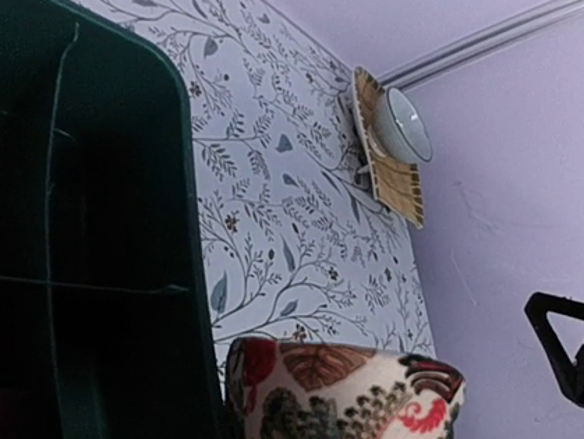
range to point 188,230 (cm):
20
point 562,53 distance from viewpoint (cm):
62
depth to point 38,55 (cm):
19
